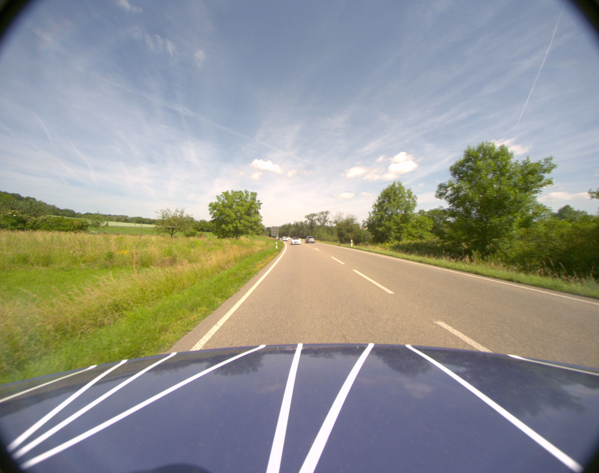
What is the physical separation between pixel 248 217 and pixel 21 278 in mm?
26443

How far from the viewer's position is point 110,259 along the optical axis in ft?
39.1

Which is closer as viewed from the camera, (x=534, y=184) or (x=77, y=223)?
(x=534, y=184)

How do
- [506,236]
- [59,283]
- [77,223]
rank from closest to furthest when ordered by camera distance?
[59,283] < [506,236] < [77,223]

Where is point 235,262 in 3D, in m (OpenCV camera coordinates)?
(-4.02, 1.47, 12.90)

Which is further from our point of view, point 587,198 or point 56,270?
point 56,270

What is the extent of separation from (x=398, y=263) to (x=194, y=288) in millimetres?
10376

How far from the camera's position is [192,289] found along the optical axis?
24.9 ft

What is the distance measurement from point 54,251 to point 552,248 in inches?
1054

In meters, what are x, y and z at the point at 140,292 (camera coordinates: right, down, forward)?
(-4.20, 1.40, 5.50)

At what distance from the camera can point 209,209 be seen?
36.2 m

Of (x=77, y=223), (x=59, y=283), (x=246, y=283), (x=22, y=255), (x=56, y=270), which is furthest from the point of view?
(x=77, y=223)

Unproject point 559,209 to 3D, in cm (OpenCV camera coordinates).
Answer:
(6543, -733, 5314)

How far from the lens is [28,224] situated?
32.7 meters

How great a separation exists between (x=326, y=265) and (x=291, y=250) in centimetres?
1254

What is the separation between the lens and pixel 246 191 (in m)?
38.9

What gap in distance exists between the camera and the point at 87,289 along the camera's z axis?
27.9 ft

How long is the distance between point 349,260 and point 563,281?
366 inches

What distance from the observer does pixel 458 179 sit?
2070 cm

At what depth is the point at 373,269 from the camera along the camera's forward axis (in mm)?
10115

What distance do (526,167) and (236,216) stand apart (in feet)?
112

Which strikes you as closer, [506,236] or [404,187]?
[506,236]

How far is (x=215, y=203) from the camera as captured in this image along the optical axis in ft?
114
